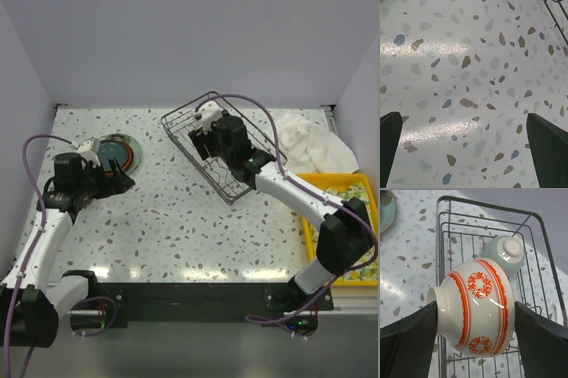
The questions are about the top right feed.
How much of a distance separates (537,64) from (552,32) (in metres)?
0.07

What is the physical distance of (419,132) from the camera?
28.8 centimetres

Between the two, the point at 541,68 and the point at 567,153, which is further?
the point at 541,68

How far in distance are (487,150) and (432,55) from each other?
0.16 m

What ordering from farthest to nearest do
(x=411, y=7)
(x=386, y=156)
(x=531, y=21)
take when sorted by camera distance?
(x=531, y=21)
(x=411, y=7)
(x=386, y=156)

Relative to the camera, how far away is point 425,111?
29.0cm

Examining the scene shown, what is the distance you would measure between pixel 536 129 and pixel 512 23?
0.27m

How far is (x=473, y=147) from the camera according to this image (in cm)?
32.8

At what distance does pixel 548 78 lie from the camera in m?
0.40

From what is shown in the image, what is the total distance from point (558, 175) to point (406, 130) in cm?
22.1

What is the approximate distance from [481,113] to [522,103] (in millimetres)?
81

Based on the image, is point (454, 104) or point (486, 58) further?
point (486, 58)

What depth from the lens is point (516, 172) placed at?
1.222 feet

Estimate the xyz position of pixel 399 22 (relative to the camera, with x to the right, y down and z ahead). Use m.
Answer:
(-0.092, -0.088, 0.266)

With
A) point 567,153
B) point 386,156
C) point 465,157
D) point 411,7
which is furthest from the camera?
point 465,157

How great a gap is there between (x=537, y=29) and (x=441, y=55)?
186mm

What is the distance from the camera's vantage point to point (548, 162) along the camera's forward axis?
0.10m

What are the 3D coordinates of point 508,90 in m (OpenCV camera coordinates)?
(0.055, -0.006, 0.355)

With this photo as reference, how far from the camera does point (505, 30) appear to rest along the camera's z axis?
13.61 inches

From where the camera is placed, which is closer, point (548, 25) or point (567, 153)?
point (567, 153)

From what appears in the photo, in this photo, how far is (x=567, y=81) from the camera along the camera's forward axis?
424 mm

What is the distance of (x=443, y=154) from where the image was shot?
306 millimetres

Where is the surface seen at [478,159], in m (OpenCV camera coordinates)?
(0.007, 0.098, 0.334)
